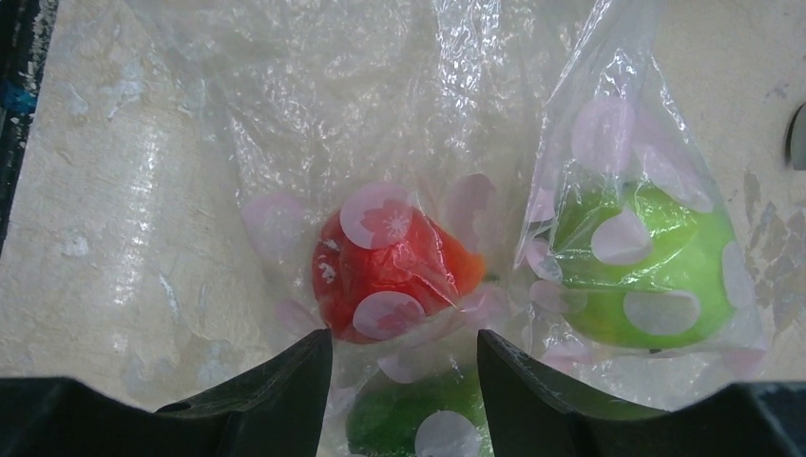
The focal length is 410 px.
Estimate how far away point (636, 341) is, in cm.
16.0
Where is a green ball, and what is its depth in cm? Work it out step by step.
Position in the image: (656, 304)
Opposite edges: (643, 184), (643, 348)
Size in pixels = 348 − 184 = 164 px
Real size ≈ 6.4 cm
Depth = focal length × real size ÷ size in pixels = 410 × 6.4 ÷ 164 = 16.0 cm
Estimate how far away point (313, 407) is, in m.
0.116
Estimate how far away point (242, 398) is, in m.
0.078
